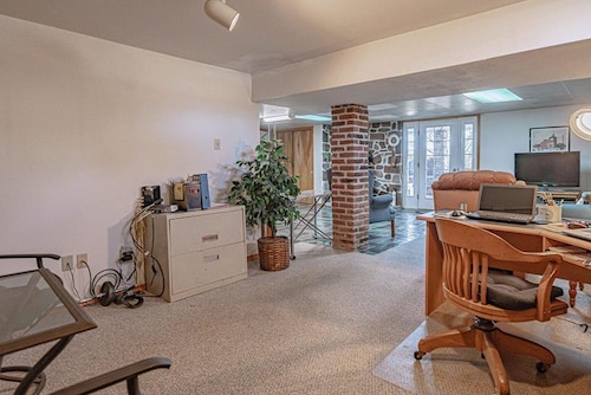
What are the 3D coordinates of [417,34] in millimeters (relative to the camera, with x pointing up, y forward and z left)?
(1312, 2514, -990)

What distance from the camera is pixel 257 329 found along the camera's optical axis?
7.82ft

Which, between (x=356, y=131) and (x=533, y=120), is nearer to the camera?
(x=356, y=131)

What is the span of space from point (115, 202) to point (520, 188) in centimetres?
324

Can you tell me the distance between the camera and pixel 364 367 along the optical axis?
6.14 ft

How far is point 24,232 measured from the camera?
8.89ft

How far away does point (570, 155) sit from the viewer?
5009mm

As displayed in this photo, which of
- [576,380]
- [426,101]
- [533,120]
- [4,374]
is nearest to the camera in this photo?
[576,380]

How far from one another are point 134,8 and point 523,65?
9.35ft

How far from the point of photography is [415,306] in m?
2.56

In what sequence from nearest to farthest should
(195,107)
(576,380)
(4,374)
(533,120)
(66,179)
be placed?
(576,380) → (4,374) → (66,179) → (195,107) → (533,120)

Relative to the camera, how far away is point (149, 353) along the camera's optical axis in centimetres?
218

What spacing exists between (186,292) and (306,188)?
18.1 ft

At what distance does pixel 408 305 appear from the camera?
8.51ft

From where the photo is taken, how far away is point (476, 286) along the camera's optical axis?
160cm

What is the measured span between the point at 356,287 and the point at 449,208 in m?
1.09

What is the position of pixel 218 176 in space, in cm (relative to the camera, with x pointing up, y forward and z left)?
(24, 381, 85)

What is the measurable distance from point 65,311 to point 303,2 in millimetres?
2075

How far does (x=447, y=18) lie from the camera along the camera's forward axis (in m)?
2.27

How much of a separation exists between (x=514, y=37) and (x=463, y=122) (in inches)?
187

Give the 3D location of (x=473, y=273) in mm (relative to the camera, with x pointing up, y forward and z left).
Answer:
(-379, 1600, -892)

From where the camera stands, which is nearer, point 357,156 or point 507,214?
point 507,214

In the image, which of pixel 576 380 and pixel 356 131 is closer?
pixel 576 380
